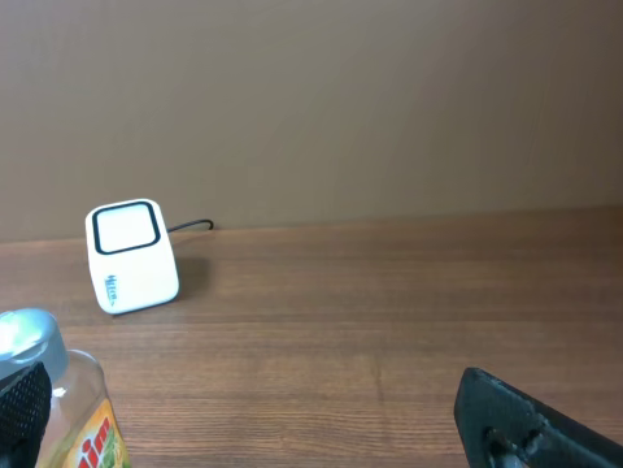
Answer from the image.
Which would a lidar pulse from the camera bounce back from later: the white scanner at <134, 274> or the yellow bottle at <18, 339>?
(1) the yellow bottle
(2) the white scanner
2

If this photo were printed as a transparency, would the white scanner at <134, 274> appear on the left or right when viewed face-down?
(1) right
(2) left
1

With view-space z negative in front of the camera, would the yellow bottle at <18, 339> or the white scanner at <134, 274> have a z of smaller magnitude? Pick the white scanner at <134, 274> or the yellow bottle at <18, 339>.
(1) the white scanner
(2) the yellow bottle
2

